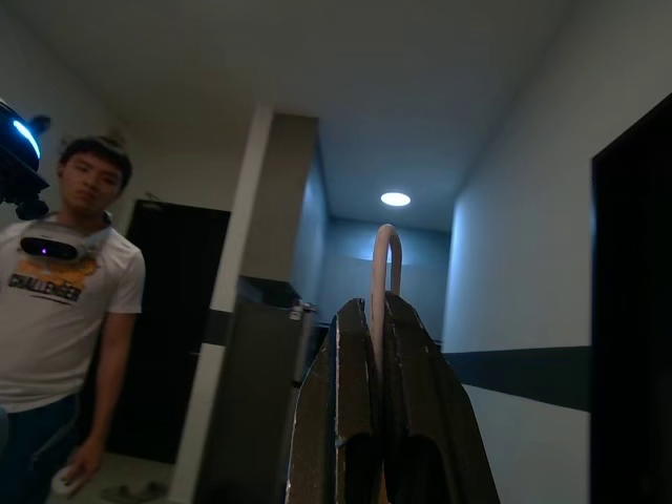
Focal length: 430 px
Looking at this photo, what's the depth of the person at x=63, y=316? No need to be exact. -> About 118 centimeters.
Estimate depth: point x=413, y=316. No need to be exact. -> About 9 centimeters.
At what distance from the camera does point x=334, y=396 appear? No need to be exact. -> About 7 centimeters.
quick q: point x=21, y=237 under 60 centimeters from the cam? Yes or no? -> No.
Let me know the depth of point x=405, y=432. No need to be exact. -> About 7 centimeters.
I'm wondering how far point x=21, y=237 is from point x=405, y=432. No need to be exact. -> About 138 centimeters.
